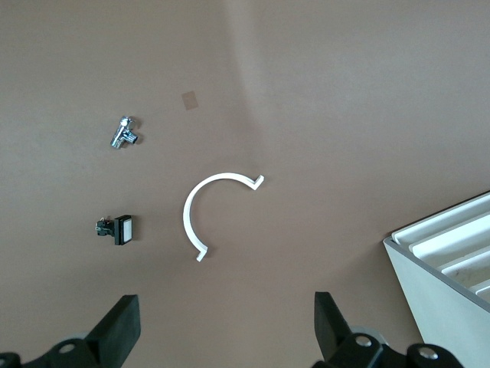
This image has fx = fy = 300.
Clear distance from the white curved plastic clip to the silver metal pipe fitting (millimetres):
136
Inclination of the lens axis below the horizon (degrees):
83
